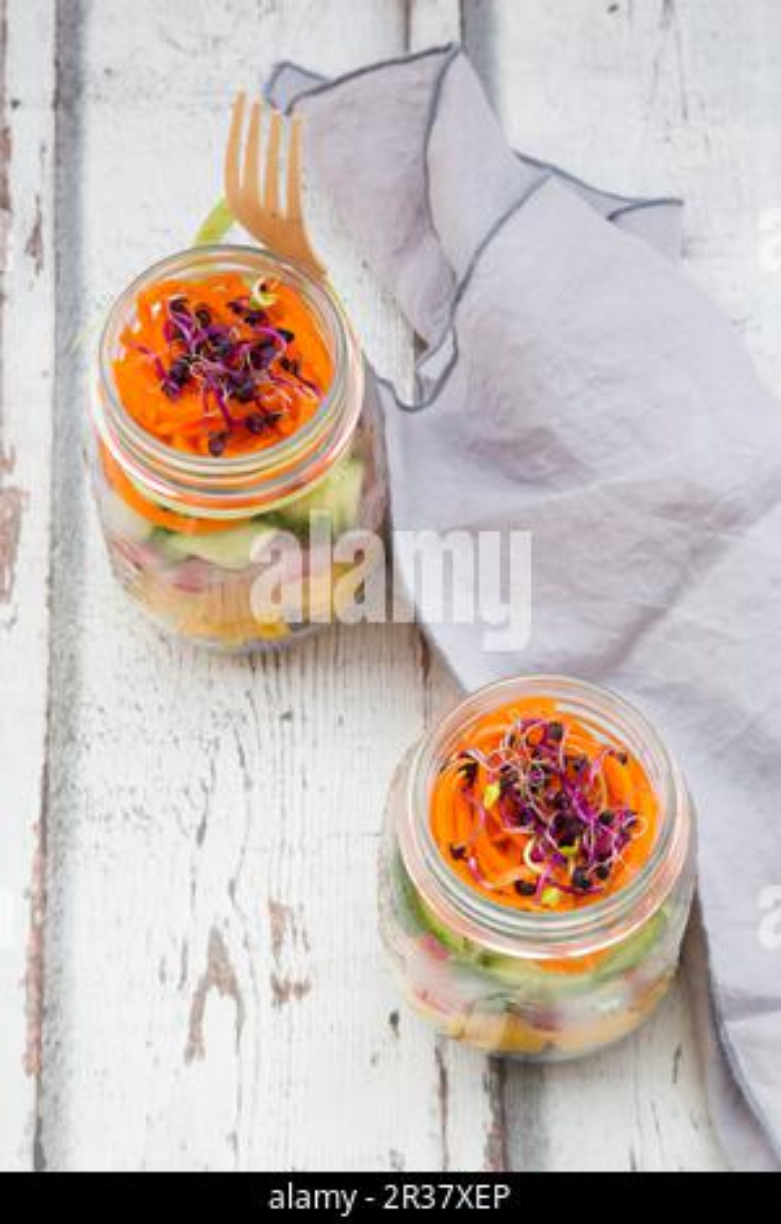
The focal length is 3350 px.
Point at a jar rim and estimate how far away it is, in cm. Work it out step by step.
Position in the image: (542, 923)
Edges: (423, 891), (675, 766)
Apparent span = √((675 − 423)² + (891 − 766)²) = 281 px
Real span ≈ 8.7 cm
Distance = focal length × real span ÷ apparent span = 3350 × 8.7 ÷ 281 = 103.7 cm
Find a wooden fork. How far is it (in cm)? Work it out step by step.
Position in the image: (266, 186)
Edges: (240, 95), (311, 274)
Apparent span = √((311 − 240)² + (274 − 95)²) = 193 px
Real span ≈ 6.3 cm
Distance = focal length × real span ÷ apparent span = 3350 × 6.3 ÷ 193 = 109.4 cm
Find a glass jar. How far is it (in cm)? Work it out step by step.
Position in the image: (235, 490)
Edges: (230, 647), (251, 251)
Apparent span = √((251 − 230)² + (647 − 251)²) = 397 px
Real span ≈ 12.9 cm
Distance = focal length × real span ÷ apparent span = 3350 × 12.9 ÷ 397 = 108.9 cm
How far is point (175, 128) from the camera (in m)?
1.231
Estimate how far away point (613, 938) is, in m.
1.029
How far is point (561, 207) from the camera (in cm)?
115.4
